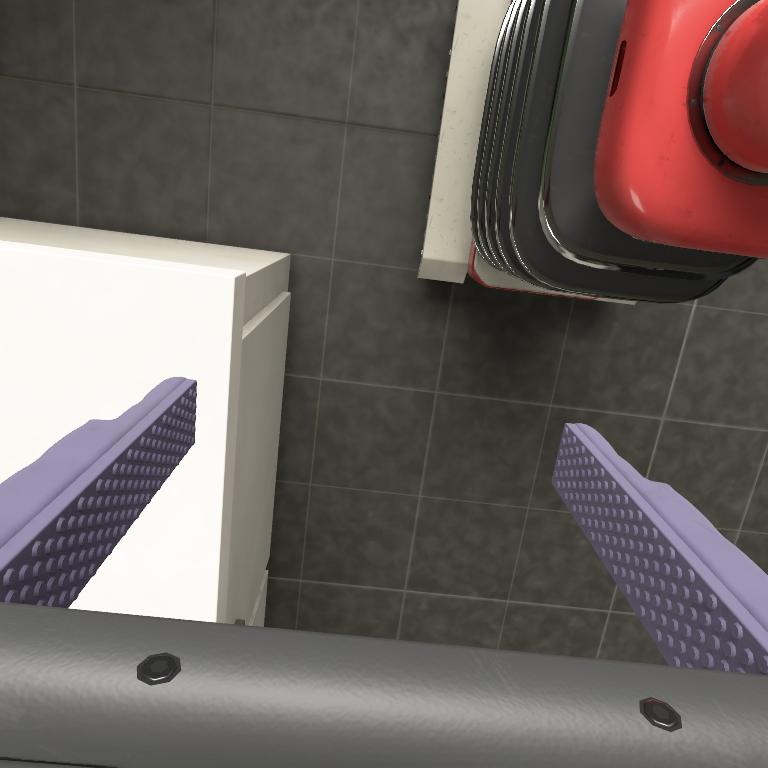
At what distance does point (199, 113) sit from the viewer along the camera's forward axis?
51.50 inches

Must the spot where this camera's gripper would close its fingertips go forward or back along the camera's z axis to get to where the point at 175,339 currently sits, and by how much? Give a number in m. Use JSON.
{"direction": "forward", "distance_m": 0.332}

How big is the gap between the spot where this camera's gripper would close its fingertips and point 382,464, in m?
1.364

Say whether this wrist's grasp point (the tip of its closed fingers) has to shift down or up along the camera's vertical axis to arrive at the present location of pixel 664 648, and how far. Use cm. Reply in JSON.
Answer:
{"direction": "down", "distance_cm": 4.2}

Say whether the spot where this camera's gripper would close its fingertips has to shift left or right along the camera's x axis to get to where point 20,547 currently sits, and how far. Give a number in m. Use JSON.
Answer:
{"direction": "left", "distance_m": 0.062}

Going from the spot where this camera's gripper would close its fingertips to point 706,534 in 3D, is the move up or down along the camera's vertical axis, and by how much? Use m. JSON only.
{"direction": "down", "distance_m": 0.018}

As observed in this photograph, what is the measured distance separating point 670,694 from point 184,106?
1.477 m

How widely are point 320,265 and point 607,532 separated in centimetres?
130.3

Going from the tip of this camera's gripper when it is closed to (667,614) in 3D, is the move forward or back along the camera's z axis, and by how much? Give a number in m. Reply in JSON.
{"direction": "back", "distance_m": 0.077}

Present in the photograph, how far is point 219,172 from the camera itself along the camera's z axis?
1.344 metres

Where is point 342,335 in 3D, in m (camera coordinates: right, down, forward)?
(-0.104, -0.121, 1.456)

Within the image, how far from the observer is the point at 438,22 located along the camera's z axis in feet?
4.148

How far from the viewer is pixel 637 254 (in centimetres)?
75.0

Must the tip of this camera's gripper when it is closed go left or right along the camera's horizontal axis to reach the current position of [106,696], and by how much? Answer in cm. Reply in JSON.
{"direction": "left", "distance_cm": 2.8}

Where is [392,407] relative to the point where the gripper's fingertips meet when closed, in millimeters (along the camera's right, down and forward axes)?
(24, 44, 1304)

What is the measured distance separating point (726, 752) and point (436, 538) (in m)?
1.609

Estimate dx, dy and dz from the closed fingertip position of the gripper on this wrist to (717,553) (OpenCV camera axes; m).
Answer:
(0.075, 0.020, -0.079)

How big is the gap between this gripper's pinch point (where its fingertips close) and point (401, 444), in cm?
134.2

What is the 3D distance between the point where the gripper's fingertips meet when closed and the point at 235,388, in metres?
0.405

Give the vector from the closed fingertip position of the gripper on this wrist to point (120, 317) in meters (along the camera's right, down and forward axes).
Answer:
(-0.239, -0.078, 0.326)
